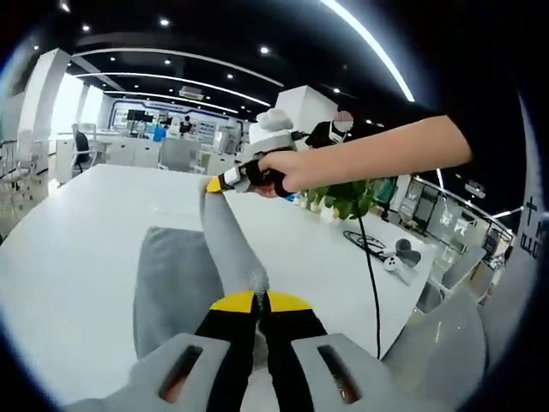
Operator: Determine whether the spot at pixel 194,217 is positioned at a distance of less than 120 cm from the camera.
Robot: yes
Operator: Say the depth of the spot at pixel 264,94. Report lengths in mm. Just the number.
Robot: 4601
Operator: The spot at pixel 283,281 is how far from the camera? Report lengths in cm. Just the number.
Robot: 36.5
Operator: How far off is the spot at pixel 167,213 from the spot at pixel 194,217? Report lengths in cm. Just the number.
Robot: 8.5
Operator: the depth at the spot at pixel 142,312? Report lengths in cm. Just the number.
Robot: 18.0
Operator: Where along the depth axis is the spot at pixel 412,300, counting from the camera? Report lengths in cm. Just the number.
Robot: 36.9
